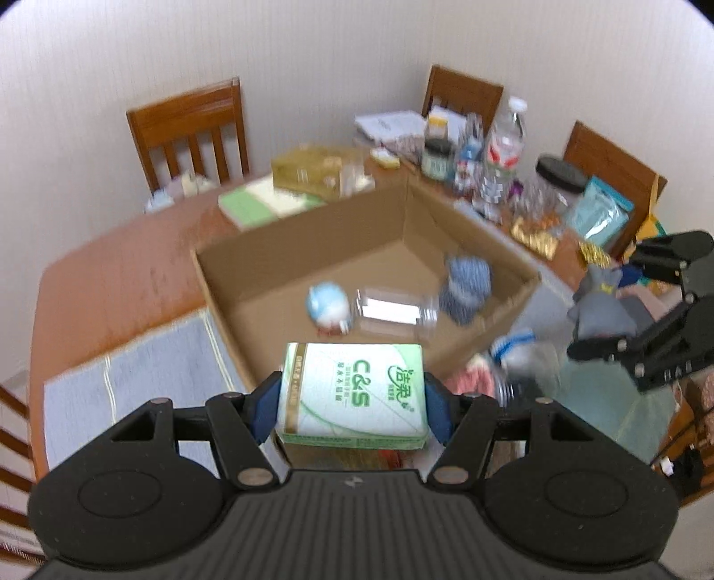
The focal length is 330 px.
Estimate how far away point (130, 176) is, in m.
0.89
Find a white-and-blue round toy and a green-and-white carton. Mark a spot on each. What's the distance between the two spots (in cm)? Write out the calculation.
White-and-blue round toy: pixel (328, 303), depth ~ 35.1 cm
Green-and-white carton: pixel (343, 395), depth ~ 12.7 cm
Offset in the image plane ~ 4.1 cm
Depth offset = 35.1 - 12.7 = 22.4 cm
Distance = sqrt(offset in the image plane**2 + depth offset**2) = sqrt(4.1**2 + 22.4**2) = 22.8 cm
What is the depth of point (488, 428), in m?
0.08
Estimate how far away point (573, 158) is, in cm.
89.7
